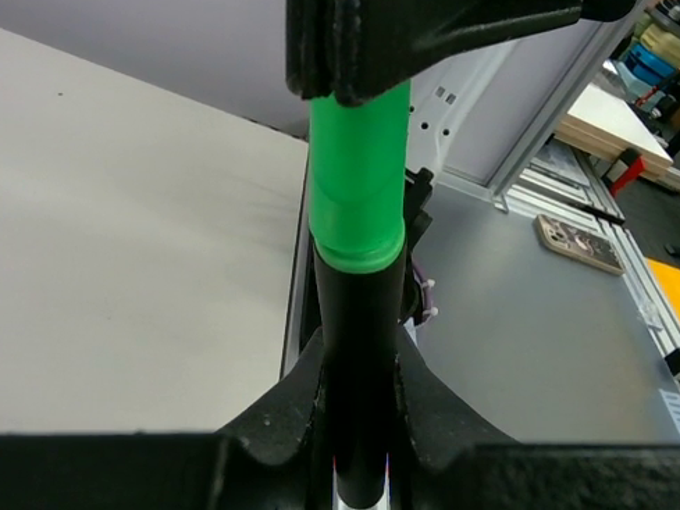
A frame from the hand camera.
[request] From where this photo was taken, how far away is the surface at (143, 156)? Roughly is fine.
[reply] 58cm.
[request] closer to camera: the surface at (620, 288) or the surface at (679, 241)?
[reply] The surface at (620, 288).
[request] How far from the camera would you say the surface at (383, 175) is? Roughly is fine.
[reply] 8cm.
[request] Given 30cm, is the surface at (7, 239) nearer the camera than that?
[reply] No.
[request] closer one? the surface at (118, 455) / the surface at (509, 111)
[reply] The surface at (118, 455).
[request] How far apart are the surface at (679, 241) and the surface at (620, 288) in real space, point to point? Roughly is fine.
[reply] 307cm.
